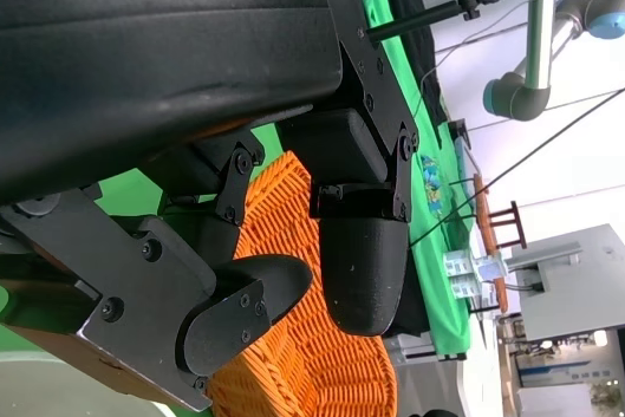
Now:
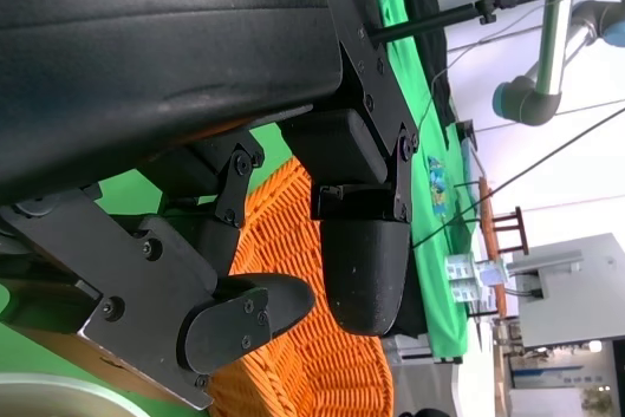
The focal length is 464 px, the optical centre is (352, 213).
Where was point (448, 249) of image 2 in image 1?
[446, 246]
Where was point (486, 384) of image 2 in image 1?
[490, 379]
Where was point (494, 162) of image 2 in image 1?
[488, 159]
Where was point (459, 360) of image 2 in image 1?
[462, 357]
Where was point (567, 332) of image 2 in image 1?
[570, 324]
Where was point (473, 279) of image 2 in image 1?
[472, 274]
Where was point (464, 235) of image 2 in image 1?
[462, 232]
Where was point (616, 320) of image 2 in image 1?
[617, 309]
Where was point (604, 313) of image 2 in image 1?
[605, 303]
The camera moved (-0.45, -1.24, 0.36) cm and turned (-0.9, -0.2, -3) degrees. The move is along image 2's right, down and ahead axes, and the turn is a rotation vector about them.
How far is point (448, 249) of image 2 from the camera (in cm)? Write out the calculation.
Same point in image 1: (446, 246)
Lens distortion: small
Corrected for the turn = (446, 246) rotated by (0.9, 0.2, 3) degrees = (446, 244)
Parallax in y = 244 - 249 = -5 px, too small to triangulate
Depth by eye ~ 101.7 cm
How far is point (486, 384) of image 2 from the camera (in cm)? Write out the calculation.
Same point in image 1: (490, 379)
Lens distortion: small
Corrected for the turn = (490, 379) rotated by (0.9, 0.2, 3) degrees = (482, 378)
Parallax in y = 378 - 384 = -6 px, too small to triangulate
Depth by eye ~ 148.6 cm
